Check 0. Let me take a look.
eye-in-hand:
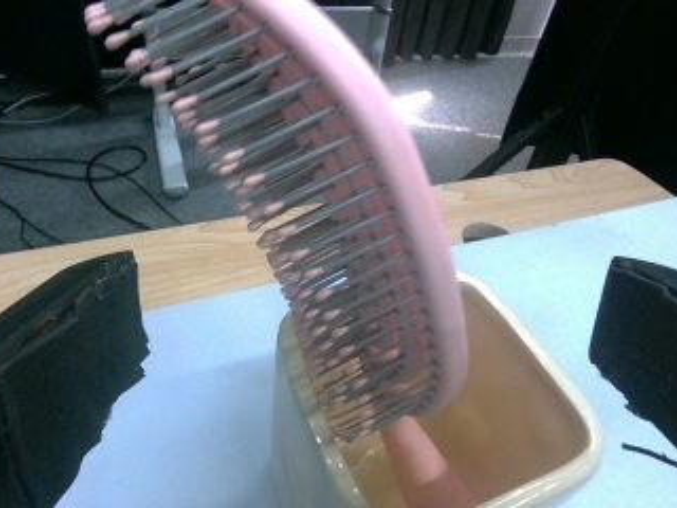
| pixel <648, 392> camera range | 8.0 centimeters |
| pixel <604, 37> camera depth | 114.6 centimeters |
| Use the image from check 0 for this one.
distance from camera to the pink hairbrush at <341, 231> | 8.1 centimeters |
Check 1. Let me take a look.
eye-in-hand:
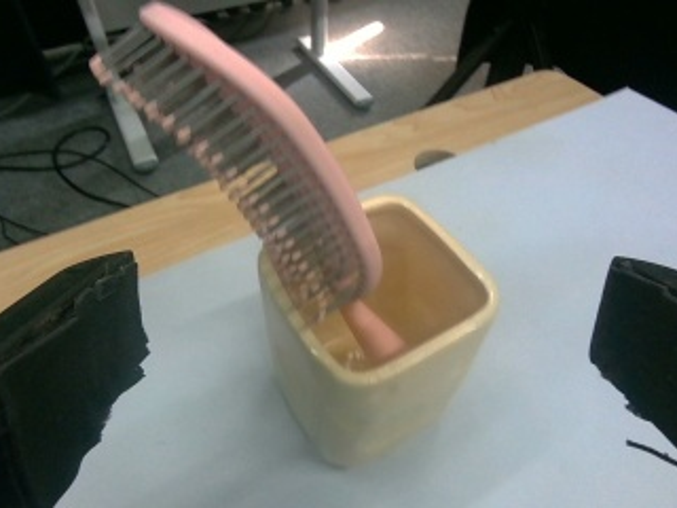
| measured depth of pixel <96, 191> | 125.1 centimeters |
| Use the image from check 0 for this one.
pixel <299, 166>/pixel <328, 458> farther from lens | pixel <328, 458> |
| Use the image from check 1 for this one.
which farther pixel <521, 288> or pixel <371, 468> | pixel <521, 288> |
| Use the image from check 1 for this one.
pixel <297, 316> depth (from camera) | 17.7 centimeters |
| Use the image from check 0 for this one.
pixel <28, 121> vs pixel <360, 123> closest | pixel <360, 123> |
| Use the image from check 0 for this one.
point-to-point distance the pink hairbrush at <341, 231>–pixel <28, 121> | 177.9 centimeters |
